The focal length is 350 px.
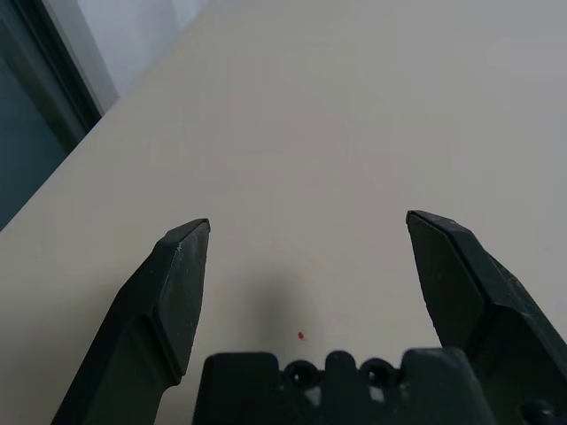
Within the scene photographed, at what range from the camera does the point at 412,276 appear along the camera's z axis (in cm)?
18.9

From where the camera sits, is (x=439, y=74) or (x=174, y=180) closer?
(x=174, y=180)

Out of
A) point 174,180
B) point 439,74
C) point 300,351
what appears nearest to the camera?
point 300,351

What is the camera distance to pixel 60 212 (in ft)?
0.764

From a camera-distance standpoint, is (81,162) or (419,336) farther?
(81,162)

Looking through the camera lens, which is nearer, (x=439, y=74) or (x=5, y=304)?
(x=5, y=304)

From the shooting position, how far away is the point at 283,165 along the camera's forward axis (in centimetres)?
25.9

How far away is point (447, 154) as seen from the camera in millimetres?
260

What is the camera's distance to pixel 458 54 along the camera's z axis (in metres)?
0.379

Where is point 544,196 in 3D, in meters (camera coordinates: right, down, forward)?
(0.169, -0.011, 0.227)

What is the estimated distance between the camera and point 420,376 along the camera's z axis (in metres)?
0.058

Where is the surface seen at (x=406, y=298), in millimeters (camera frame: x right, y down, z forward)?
(62, 44, 180)

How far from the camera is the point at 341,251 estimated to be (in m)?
0.203

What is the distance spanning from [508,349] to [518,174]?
210 millimetres

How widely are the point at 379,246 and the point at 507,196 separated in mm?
99

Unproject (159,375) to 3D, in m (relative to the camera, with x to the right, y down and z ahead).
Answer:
(-0.031, 0.039, 0.084)

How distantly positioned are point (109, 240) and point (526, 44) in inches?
18.16

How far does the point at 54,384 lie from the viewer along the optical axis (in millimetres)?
154

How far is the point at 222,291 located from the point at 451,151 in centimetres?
19.6

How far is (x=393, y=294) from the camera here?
0.597 ft

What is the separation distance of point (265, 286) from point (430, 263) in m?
0.101

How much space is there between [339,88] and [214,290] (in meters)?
0.237

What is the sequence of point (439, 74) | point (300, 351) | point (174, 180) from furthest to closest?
point (439, 74) → point (174, 180) → point (300, 351)
